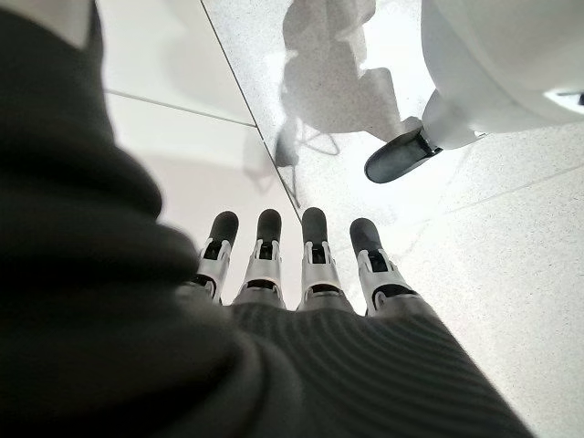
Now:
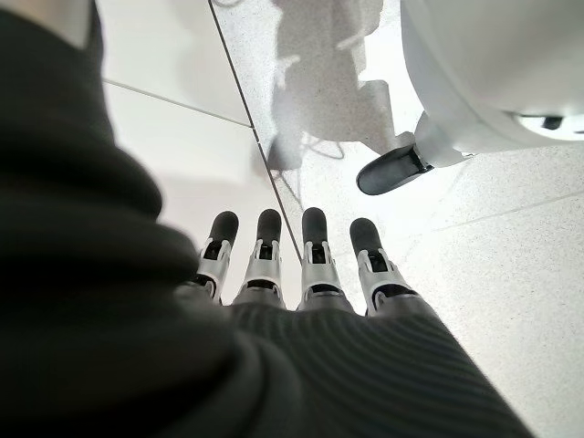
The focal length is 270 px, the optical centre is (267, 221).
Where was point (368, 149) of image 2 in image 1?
[373, 137]
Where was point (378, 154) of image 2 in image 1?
[384, 142]
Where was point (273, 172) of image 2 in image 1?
[279, 168]
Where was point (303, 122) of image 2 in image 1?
[305, 117]
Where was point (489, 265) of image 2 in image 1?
[505, 243]
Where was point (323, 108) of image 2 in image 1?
[325, 100]
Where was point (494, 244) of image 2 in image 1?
[508, 221]
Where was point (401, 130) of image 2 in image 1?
[406, 115]
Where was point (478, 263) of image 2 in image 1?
[493, 241]
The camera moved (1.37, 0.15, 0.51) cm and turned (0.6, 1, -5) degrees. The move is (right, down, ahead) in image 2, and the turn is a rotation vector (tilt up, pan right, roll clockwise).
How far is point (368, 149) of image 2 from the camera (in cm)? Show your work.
In image 1: (373, 137)
Lens distortion: small
Without the rotation = (373, 137) rotated by (-0.6, -1, 5) degrees = (374, 150)
Disparity in x = 374 - 368 = 6 px, too small to triangulate
Estimated depth ~ 51.5 cm
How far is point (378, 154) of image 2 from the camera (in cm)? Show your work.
In image 1: (384, 142)
Lens distortion: small
Without the rotation = (384, 142) rotated by (-0.6, -1, 5) degrees = (384, 156)
Disparity in x = 384 - 378 = 6 px, too small to triangulate
Estimated depth ~ 51.3 cm
